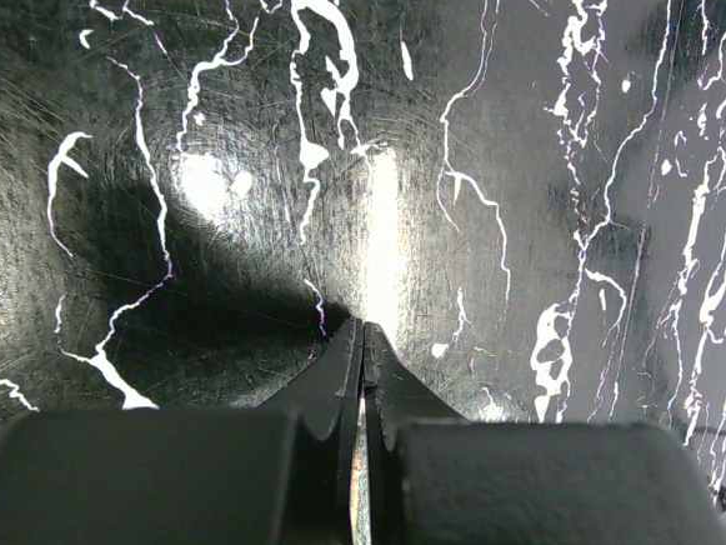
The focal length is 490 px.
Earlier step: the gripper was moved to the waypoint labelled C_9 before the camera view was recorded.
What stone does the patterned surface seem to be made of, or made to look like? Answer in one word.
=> Marble
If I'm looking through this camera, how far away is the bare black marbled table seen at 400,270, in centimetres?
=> 15.6 centimeters
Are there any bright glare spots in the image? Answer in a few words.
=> Yes, bright reflected glare
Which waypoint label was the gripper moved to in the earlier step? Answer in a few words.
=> C_9
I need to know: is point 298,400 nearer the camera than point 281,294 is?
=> Yes
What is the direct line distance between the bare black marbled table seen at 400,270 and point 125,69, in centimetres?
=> 9.2 centimeters
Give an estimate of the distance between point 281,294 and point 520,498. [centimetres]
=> 10.8 centimeters
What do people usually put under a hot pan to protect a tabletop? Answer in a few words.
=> A trivet or heat-proof mat
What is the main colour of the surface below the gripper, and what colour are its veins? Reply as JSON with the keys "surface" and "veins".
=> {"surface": "black", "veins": "white"}
